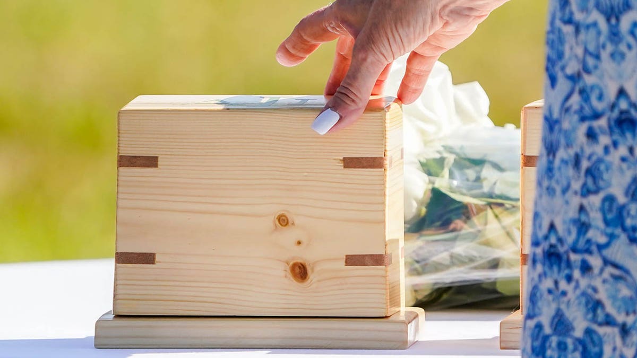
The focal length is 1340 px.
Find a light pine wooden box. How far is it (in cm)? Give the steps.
Location: (258, 210)
Edge pixels: (118, 200), (401, 218)
Apparent size = √((401 − 118)² + (218 − 200)²) = 284 px
Actual size ≈ 18.0 cm
Distance = focal length × actual size / apparent size = 1340 × 18.0 / 284 = 84.9 cm
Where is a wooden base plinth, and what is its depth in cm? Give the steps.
Location: (260, 332)
Edge pixels: (95, 332), (421, 330)
Apparent size = √((421 − 95)² + (332 − 330)²) = 326 px
Actual size ≈ 20.5 cm
Distance = focal length × actual size / apparent size = 1340 × 20.5 / 326 = 84.3 cm
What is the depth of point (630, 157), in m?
0.535
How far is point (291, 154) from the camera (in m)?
0.844
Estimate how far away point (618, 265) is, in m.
0.535
